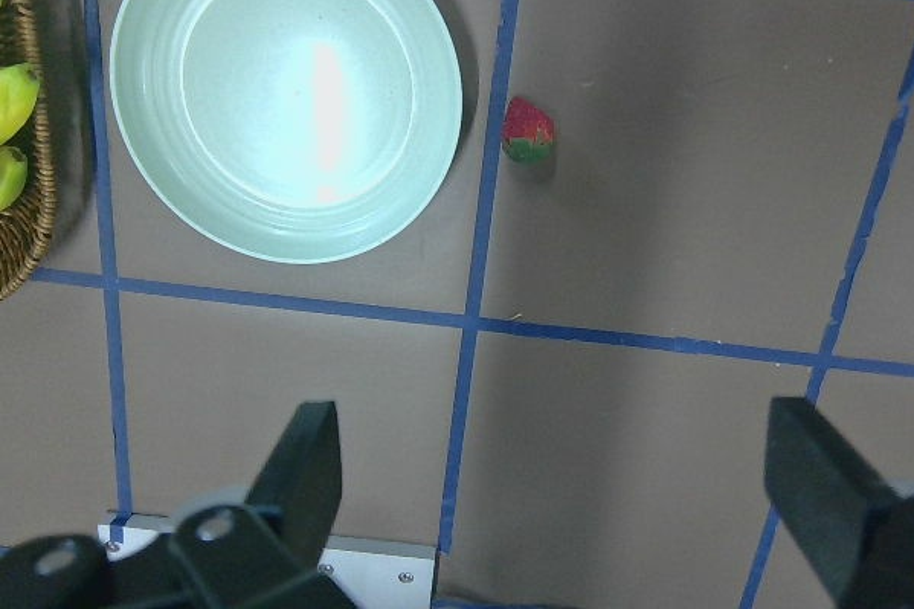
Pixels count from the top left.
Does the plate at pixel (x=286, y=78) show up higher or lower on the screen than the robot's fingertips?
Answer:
higher
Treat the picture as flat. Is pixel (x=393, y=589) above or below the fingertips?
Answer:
below
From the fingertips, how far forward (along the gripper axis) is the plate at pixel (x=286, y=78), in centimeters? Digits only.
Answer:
27.3
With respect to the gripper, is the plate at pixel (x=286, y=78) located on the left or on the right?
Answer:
left
